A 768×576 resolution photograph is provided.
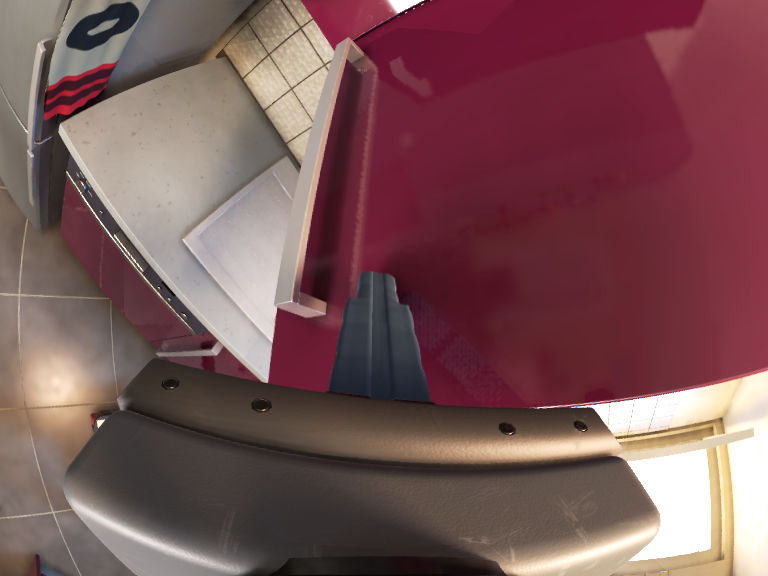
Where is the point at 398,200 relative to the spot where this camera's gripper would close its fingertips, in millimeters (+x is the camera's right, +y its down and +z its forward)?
(16, -66, 31)

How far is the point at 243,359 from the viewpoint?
2.467ft

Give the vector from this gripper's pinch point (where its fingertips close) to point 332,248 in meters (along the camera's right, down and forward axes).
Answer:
(-0.036, -0.034, 0.058)

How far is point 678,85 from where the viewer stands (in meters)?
0.127

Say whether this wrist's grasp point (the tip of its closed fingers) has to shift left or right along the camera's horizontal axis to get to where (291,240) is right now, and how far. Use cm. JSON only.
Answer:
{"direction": "left", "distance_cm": 6.5}

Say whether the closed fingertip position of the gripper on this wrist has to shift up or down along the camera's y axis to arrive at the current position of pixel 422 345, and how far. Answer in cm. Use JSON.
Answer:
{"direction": "down", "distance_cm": 3.2}

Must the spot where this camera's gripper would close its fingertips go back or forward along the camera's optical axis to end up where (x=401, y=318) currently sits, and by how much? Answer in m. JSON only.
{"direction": "back", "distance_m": 0.062}

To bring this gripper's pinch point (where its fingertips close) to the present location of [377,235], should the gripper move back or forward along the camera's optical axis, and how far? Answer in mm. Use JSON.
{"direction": "forward", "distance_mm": 32}

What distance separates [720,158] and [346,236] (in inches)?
10.64

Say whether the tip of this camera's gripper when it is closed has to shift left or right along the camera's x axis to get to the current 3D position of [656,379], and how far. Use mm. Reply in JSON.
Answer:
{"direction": "right", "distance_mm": 129}

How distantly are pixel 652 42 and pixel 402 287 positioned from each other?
27.9 cm

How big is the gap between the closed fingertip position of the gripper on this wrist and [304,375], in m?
0.089

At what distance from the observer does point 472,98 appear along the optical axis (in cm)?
23.0

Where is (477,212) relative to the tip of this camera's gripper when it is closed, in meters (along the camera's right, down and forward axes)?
(0.064, -0.048, -0.012)

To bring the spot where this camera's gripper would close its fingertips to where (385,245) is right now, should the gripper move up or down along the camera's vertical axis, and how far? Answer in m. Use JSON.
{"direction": "up", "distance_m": 0.031}

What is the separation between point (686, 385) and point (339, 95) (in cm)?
43.3

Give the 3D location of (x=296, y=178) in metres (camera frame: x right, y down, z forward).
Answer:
(-0.278, -0.348, 0.989)

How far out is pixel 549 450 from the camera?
6.6 centimetres

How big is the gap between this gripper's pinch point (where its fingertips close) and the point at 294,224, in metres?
0.092

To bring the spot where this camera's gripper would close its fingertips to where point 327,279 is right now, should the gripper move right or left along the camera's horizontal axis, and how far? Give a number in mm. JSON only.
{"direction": "left", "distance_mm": 39}
